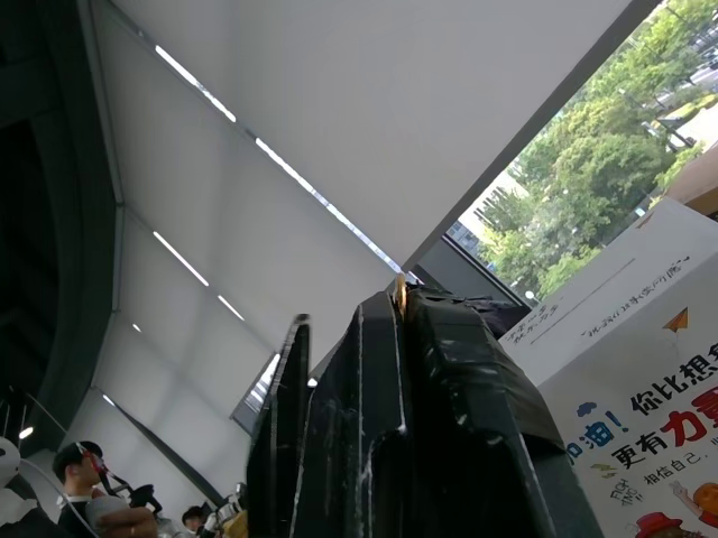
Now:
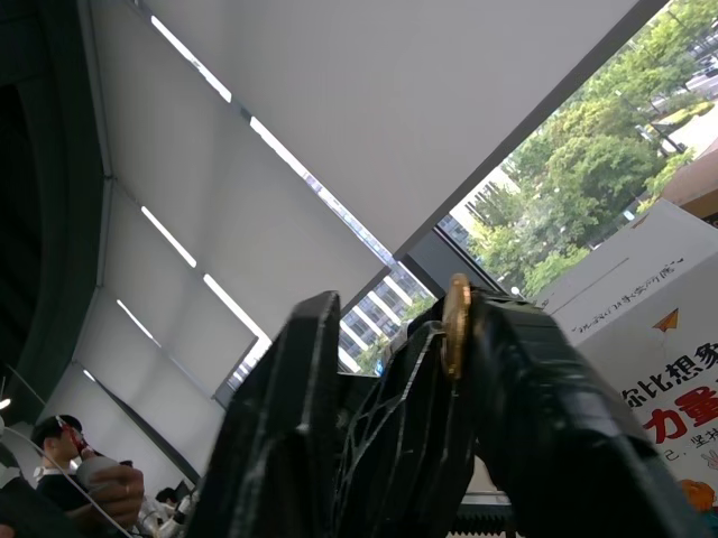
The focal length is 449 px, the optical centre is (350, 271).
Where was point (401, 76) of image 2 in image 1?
[400, 88]
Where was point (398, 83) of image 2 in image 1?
[399, 95]
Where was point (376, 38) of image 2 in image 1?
[374, 53]
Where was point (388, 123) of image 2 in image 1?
[391, 135]
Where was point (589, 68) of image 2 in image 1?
[588, 69]
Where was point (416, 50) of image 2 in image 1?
[415, 62]
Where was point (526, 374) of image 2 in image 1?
on the gripper
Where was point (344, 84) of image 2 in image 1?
[346, 99]
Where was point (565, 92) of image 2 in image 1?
[566, 94]
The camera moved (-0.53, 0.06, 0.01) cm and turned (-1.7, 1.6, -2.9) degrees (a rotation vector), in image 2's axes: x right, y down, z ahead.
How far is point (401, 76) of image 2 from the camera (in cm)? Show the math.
In image 1: (400, 88)
Lens distortion: small
Corrected for the turn = (400, 88) rotated by (1.7, -1.6, 2.9) degrees = (398, 75)
Shift in x = 398 − 401 = -3 px, too small to triangulate
Estimated depth ≈ 92.5 cm
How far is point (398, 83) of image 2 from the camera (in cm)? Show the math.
In image 1: (399, 95)
Lens distortion: small
Corrected for the turn = (399, 95) rotated by (1.7, -1.6, 2.9) degrees = (396, 82)
Shift in x = 396 − 398 = -2 px, too small to triangulate
Estimated depth ≈ 93.5 cm
